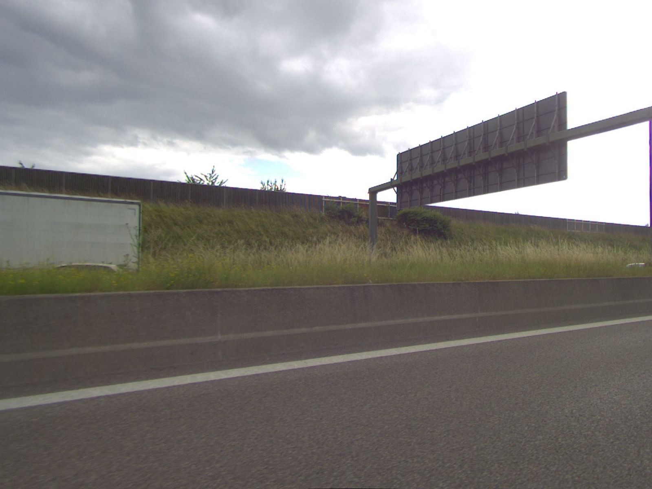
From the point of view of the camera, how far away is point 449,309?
24.2ft

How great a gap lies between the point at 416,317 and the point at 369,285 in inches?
41.7

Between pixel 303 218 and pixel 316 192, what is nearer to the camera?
pixel 303 218

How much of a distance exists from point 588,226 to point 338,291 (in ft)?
234

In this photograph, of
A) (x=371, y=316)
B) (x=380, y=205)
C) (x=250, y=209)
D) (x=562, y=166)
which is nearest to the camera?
(x=371, y=316)

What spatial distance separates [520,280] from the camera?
27.7 ft

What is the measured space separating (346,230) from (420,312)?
31.6 meters

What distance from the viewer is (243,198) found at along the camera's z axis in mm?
38351

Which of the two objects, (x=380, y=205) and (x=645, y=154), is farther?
(x=380, y=205)

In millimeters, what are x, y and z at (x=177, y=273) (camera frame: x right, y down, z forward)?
(-2121, 406, 5930)

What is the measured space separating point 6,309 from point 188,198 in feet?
109

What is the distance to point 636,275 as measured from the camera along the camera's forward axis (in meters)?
10.6

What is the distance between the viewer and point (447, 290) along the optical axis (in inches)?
294

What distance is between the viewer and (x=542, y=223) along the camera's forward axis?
58120mm

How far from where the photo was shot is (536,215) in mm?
57502

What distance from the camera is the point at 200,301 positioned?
5498 mm

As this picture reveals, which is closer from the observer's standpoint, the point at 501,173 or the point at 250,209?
the point at 501,173

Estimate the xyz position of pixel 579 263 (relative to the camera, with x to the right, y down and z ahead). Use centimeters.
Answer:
(672, 48, 1018)

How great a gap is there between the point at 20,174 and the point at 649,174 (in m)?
38.7

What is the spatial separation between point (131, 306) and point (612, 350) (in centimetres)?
684

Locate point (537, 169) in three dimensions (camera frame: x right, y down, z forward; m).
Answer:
(11.09, -3.77, 20.34)

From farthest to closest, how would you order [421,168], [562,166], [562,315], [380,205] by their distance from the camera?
1. [380,205]
2. [421,168]
3. [562,166]
4. [562,315]

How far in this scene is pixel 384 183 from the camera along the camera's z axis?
31.6 meters
